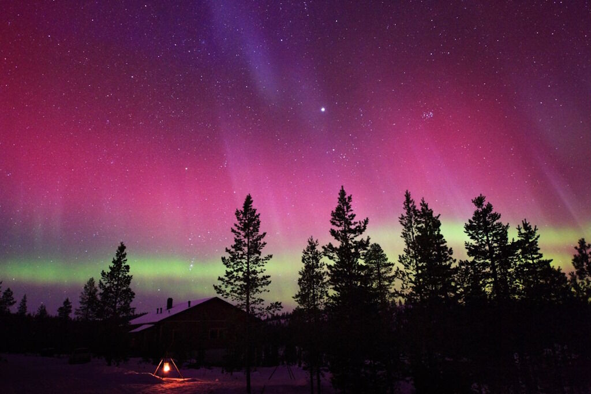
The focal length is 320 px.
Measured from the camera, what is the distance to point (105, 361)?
151ft

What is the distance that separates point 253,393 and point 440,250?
1963cm

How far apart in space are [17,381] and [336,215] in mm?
27106

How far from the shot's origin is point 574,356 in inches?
1260

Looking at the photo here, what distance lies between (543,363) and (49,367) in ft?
167

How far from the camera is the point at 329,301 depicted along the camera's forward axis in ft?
95.8

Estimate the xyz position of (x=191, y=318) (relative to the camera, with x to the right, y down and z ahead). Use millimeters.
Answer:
(-16111, 18789, 49906)

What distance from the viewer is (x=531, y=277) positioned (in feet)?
99.2

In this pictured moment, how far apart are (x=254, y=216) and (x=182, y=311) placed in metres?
28.6

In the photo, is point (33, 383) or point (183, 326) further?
point (183, 326)

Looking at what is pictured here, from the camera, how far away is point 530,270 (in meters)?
29.7

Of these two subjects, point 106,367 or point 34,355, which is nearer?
point 106,367

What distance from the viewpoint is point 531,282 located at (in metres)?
30.0

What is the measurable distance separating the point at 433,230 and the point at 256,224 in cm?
1638

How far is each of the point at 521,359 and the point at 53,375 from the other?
3973 cm

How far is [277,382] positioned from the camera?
30750mm

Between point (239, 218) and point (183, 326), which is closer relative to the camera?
point (239, 218)

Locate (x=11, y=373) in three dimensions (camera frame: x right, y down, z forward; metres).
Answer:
(-24.32, 15.09, 27.61)

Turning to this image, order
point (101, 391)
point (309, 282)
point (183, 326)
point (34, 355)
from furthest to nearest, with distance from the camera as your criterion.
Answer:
point (34, 355) → point (183, 326) → point (309, 282) → point (101, 391)

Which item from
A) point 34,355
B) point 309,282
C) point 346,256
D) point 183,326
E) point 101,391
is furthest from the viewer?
point 34,355

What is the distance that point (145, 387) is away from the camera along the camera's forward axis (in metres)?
23.4

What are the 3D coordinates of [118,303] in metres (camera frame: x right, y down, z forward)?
(-23.35, 13.98, 42.59)

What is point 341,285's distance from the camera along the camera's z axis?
88.8ft
